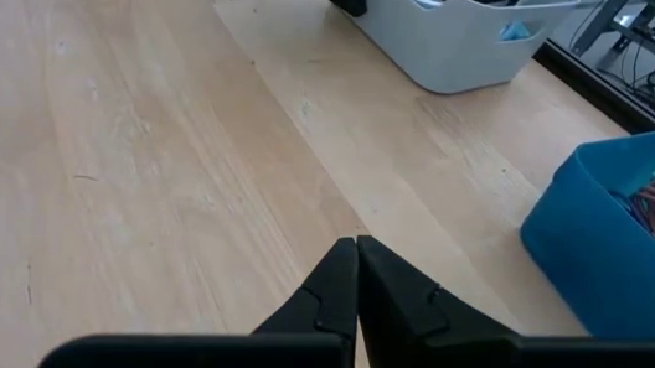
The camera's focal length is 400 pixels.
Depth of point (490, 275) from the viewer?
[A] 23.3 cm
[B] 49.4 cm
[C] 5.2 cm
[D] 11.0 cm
[A] 23.3 cm
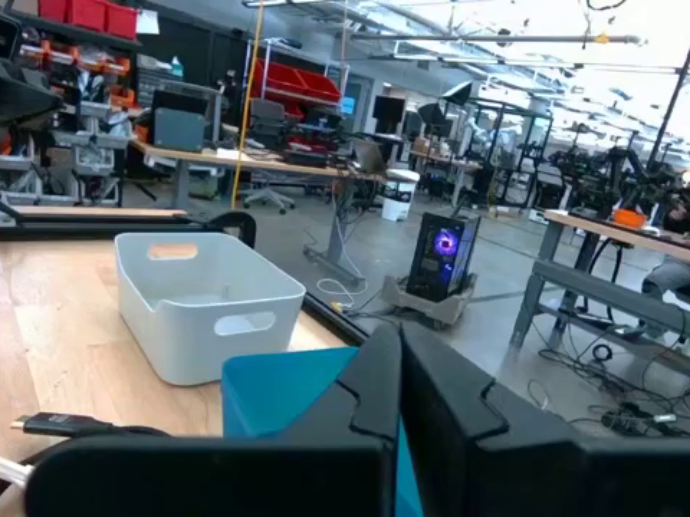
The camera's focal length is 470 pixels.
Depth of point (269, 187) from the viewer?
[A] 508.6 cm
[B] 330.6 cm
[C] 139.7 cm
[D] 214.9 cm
[A] 508.6 cm
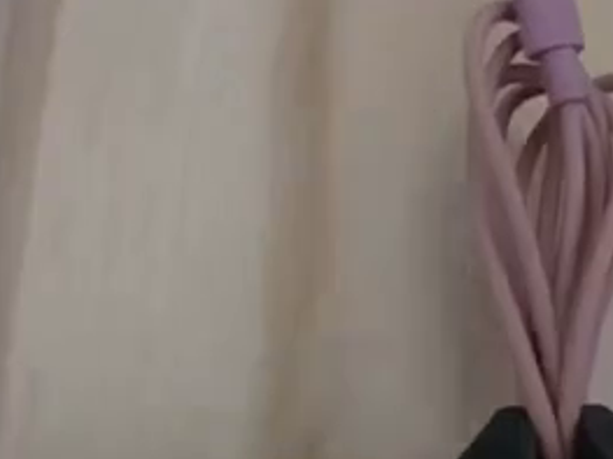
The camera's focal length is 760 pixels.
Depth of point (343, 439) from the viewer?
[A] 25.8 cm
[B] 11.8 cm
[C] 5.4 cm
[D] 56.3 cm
[B] 11.8 cm
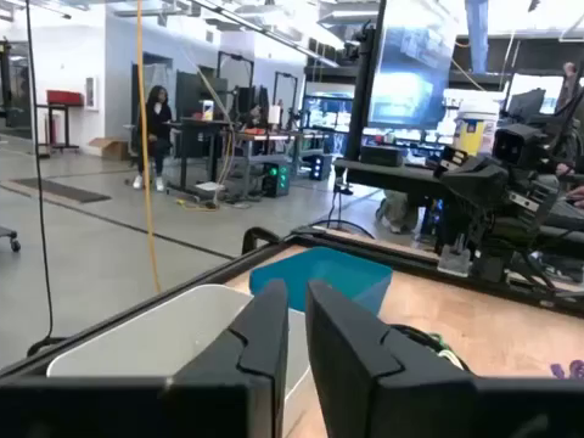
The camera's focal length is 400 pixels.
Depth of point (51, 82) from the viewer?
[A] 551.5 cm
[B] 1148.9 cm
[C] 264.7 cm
[A] 551.5 cm
